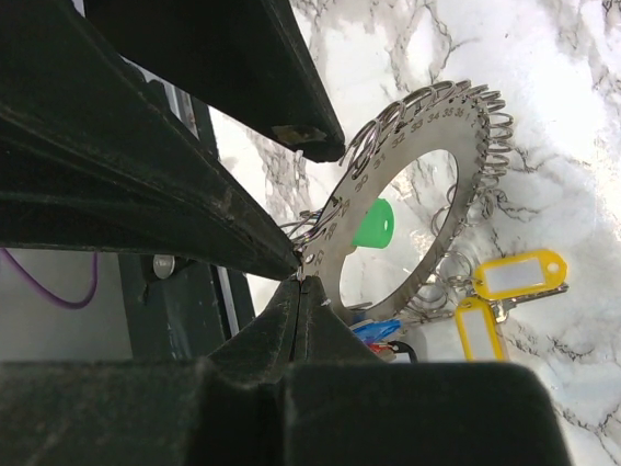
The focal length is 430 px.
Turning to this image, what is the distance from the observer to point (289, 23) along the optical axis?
0.099m

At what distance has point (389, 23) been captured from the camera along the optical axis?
299 mm

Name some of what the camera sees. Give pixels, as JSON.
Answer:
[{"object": "keyring", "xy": [449, 128]}]

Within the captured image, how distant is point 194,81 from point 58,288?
499mm

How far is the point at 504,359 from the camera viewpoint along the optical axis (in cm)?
24.1

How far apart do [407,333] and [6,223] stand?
0.230m

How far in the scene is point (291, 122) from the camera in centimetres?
11.8

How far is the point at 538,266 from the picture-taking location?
23.2 cm

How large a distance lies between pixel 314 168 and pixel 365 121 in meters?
0.052

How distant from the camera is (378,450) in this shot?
0.030m

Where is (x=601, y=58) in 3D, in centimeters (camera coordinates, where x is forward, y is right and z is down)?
(22.4, 15.7, -9.4)

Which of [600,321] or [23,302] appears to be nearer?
[600,321]

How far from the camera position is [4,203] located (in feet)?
0.311

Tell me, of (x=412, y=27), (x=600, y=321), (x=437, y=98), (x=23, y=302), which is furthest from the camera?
(x=23, y=302)

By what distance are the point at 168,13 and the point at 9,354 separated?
64.1 cm

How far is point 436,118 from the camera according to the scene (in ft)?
0.528

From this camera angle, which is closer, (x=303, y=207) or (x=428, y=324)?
(x=428, y=324)

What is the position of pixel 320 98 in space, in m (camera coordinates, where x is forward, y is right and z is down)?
(0.110, 0.003, -0.035)
